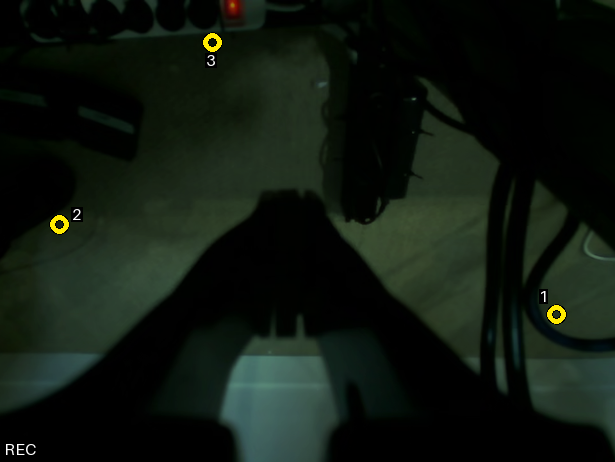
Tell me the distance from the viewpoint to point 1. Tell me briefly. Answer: From the viewpoint of this photo, point 1 is 99.4 cm away.
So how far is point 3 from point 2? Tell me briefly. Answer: Point 3 and point 2 sit about 51.2 cm from each other.
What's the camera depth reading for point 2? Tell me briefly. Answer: Point 2 appears at a camera distance of 70.9 cm.
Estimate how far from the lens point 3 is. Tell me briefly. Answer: Point 3 has a depth from the camera of 52.1 cm.
